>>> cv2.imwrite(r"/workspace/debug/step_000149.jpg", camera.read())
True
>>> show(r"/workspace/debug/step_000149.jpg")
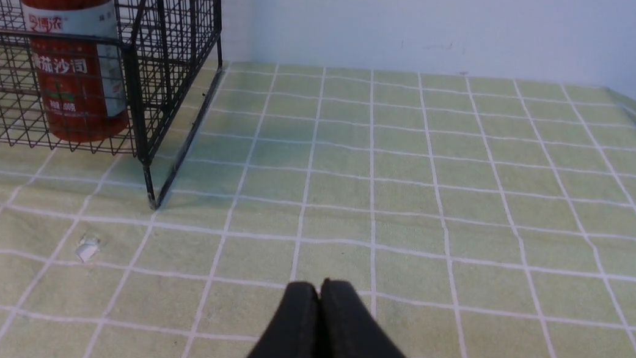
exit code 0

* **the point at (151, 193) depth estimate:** 376 mm.
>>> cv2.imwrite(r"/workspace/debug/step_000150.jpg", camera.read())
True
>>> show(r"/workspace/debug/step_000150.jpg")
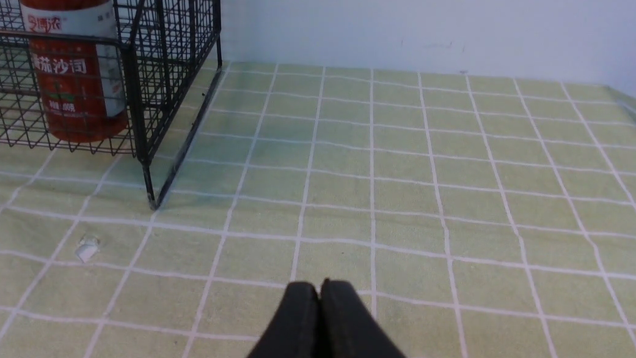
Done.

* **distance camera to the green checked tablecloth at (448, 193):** 426 mm.
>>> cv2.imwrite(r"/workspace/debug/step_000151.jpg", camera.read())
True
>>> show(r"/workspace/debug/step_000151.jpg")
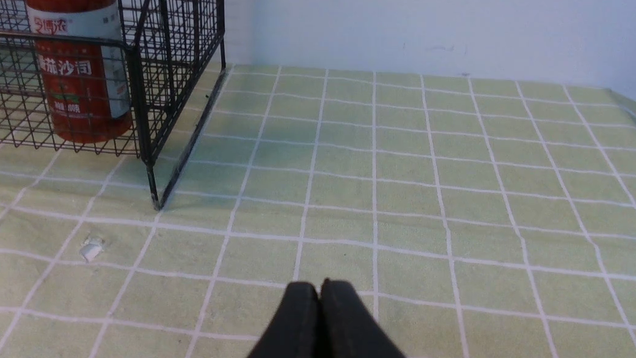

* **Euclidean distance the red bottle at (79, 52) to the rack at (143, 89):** 47 mm.
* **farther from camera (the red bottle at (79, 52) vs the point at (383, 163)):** The point at (383, 163).
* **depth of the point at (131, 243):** 360 mm.
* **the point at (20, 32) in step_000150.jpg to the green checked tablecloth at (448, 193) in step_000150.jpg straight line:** 308 mm.
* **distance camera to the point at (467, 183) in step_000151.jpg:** 442 mm.
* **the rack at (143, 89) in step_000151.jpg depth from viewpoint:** 332 mm.
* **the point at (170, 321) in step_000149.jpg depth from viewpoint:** 308 mm.
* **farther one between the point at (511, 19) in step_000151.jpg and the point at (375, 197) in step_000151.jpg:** The point at (511, 19) in step_000151.jpg.
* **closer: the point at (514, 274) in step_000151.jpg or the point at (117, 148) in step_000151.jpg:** The point at (514, 274) in step_000151.jpg.
